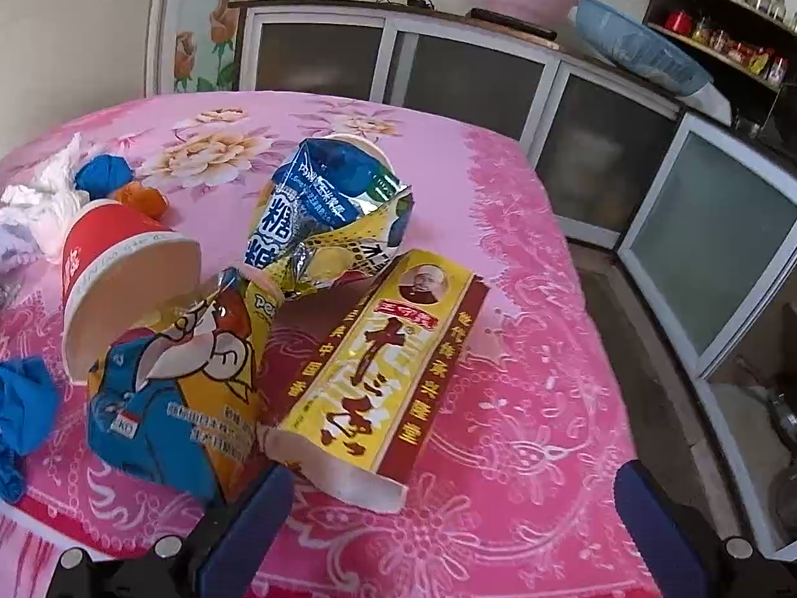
The wrapper at pixel (359, 409) is at a depth of 13.0 cm.
The span of the wrapper at pixel (359, 409) from edge to edge is 4.9 cm.
